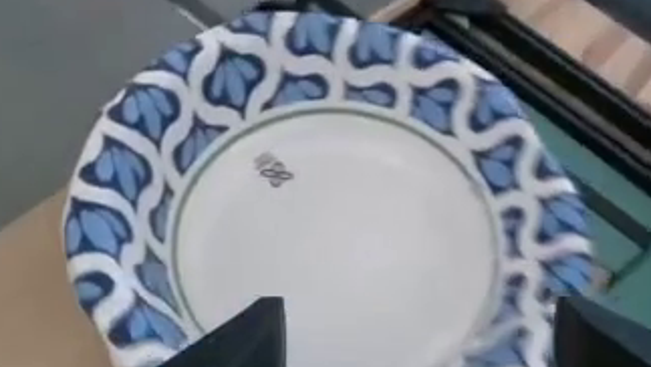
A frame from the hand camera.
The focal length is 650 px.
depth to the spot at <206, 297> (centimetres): 24
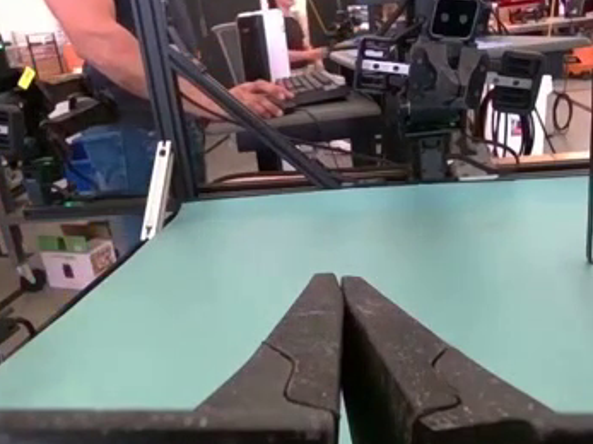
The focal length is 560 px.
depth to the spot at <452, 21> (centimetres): 56
